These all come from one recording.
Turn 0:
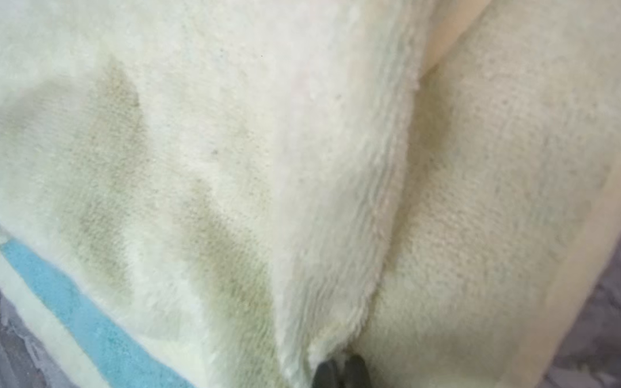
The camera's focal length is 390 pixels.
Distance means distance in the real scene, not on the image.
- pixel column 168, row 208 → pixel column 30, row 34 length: 6.9cm
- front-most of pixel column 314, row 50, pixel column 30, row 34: Pixel column 314, row 50
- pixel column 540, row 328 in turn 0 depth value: 7.9cm
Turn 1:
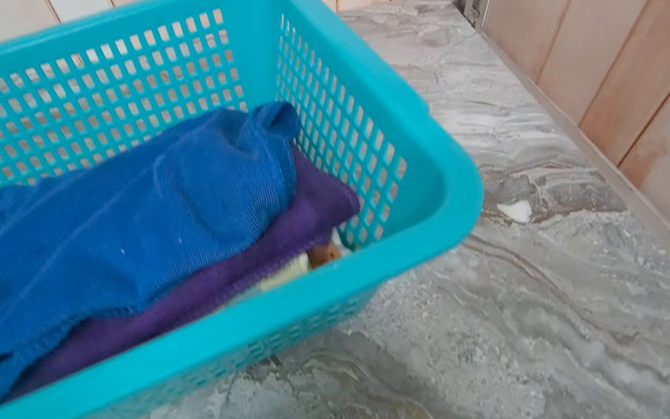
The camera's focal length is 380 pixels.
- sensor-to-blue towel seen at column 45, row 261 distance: 18.0cm
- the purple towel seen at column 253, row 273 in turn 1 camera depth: 19.3cm
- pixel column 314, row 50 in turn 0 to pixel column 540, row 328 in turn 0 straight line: 7.0cm
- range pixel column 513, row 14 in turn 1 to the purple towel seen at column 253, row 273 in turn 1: 42.1cm
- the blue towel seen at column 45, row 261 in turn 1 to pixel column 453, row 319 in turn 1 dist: 22.3cm
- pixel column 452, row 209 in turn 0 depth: 8.1cm
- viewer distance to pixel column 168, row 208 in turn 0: 10.7cm
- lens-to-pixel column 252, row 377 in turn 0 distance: 10.7cm
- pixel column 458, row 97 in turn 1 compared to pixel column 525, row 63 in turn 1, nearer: Pixel column 458, row 97 in turn 1
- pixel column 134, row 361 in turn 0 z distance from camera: 14.5cm
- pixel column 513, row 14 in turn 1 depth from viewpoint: 45.3cm
